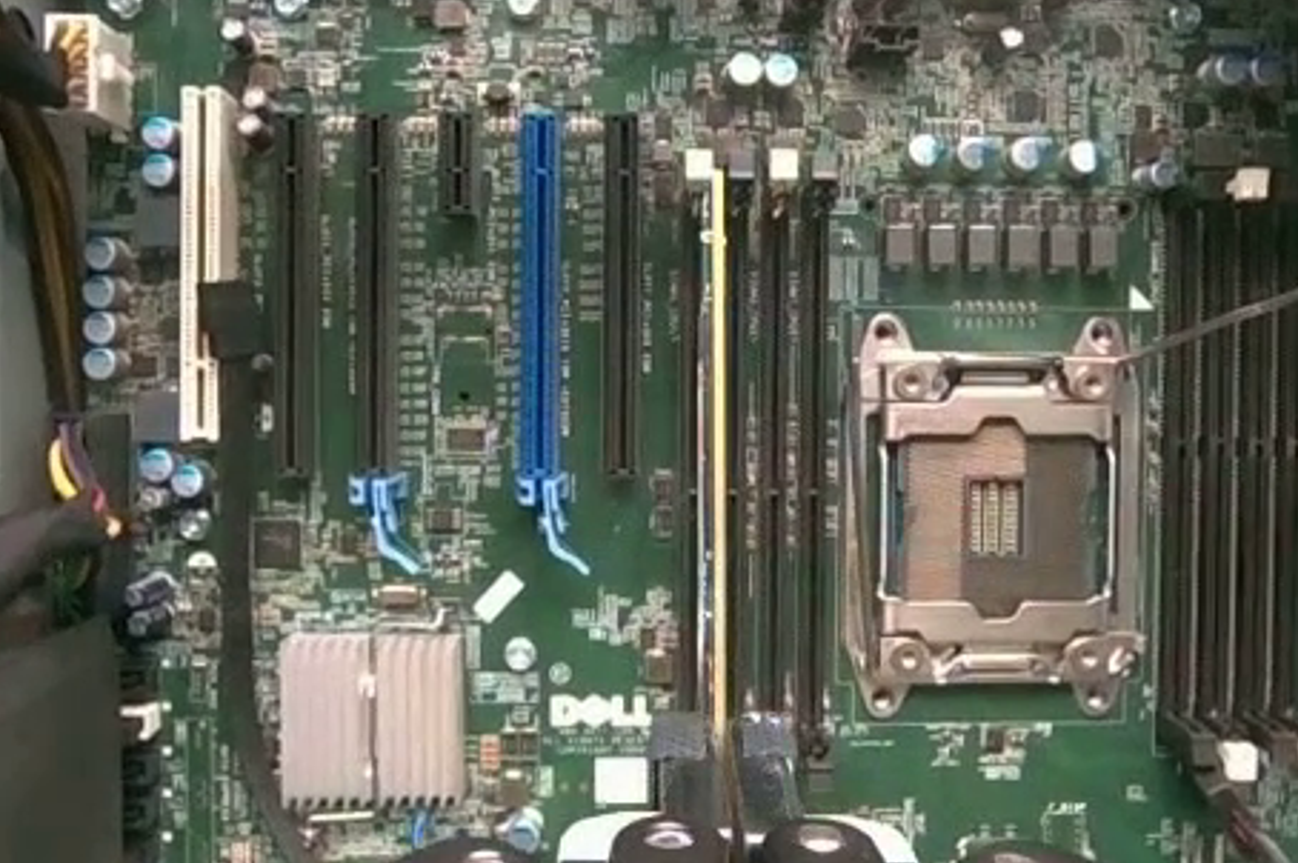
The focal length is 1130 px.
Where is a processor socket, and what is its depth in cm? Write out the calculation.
Pixel: (990, 504)
Edge pixels: (993, 352), (993, 684)
Size in pixels = 684 - 352 = 332 px
Real size ≈ 8.5 cm
Depth = focal length × real size / size in pixels = 1130 × 8.5 / 332 = 28.9 cm
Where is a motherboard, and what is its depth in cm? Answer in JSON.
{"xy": [573, 355], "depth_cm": 28.8}
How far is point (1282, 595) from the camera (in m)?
0.289
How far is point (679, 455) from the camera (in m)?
0.289
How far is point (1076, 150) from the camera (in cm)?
28.4
